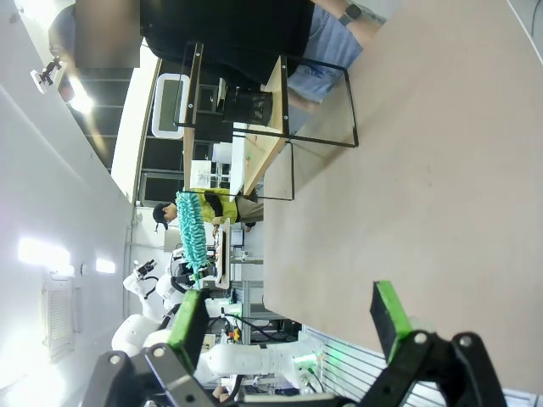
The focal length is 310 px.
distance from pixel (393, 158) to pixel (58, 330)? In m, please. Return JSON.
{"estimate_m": 3.35}

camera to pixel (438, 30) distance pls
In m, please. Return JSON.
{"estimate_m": 0.35}

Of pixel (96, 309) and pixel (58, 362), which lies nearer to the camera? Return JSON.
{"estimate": "pixel (58, 362)"}

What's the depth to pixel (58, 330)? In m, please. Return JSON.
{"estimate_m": 2.41}

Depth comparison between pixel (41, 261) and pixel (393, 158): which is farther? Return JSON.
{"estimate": "pixel (41, 261)"}

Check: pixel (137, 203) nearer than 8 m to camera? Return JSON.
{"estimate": true}

